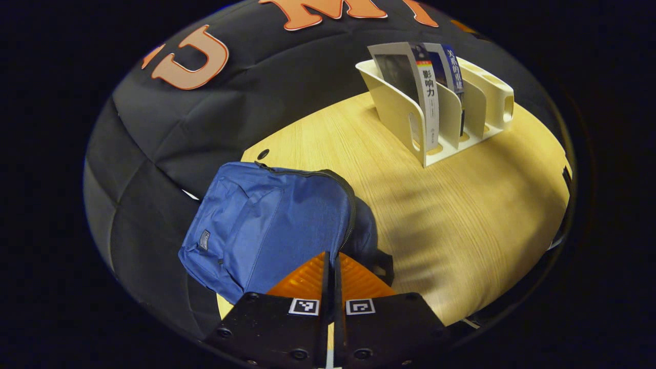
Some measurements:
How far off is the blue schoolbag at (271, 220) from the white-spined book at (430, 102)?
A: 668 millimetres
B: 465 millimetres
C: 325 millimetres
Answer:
C
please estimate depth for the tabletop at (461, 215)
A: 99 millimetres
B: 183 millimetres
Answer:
B
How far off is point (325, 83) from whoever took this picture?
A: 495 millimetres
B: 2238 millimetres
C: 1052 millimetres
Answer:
A
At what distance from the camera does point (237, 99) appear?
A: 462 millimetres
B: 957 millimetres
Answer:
A
